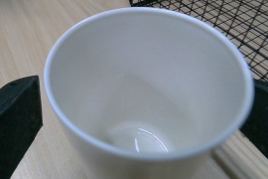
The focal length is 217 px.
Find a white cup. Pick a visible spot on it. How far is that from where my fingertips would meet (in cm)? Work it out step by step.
Where the fingertips would meet: at (135, 81), depth ≈ 11.2 cm
White cup: at (148, 99), depth ≈ 14.2 cm
Ahead = object depth - fingertip depth = 14.2 - 11.2 = 3.0 cm
Right of the fingertips ≈ 1.1 cm
Down from the fingertips ≈ 1.3 cm
Total distance = sqrt(ahead^2 + right^2 + down^2) = sqrt(3.0^2 + 1.1^2 + 1.3^2) = 3.4 cm
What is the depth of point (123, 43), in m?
0.114
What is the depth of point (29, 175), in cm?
14.9
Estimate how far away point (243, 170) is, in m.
0.150
